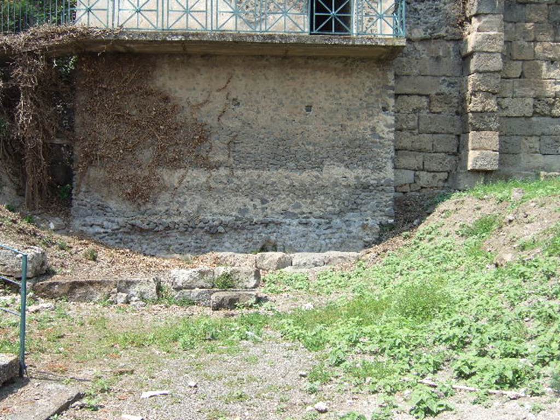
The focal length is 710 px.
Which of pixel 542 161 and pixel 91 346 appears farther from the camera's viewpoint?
pixel 542 161

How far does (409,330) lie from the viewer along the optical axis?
6.56 meters

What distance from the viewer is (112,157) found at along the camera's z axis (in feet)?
39.7

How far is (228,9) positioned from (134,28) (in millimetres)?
1656

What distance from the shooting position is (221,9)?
12.1 metres

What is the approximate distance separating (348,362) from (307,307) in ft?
8.66

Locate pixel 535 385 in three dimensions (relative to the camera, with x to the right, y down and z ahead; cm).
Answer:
(186, 128, 513)

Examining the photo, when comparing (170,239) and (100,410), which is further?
(170,239)

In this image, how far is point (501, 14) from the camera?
1250 centimetres

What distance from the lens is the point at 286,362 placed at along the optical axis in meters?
6.25

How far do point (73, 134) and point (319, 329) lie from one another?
702 centimetres

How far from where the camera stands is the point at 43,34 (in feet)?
37.9

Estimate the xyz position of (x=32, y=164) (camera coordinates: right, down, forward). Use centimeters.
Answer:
(-422, -77, 1203)

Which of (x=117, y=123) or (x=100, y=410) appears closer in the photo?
(x=100, y=410)

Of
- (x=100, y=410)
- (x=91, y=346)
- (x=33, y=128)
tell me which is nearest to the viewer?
(x=100, y=410)

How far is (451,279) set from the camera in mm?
8617

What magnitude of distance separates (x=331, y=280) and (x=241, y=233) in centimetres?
251

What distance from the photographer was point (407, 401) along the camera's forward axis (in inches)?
202

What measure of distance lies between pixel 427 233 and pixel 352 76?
3.03 m

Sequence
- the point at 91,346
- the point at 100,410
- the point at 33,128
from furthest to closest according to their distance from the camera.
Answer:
the point at 33,128, the point at 91,346, the point at 100,410

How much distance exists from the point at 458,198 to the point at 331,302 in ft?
14.6

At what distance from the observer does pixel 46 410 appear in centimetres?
498

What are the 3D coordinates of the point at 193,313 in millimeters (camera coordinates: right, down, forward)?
(-1038, 1242, 8500)
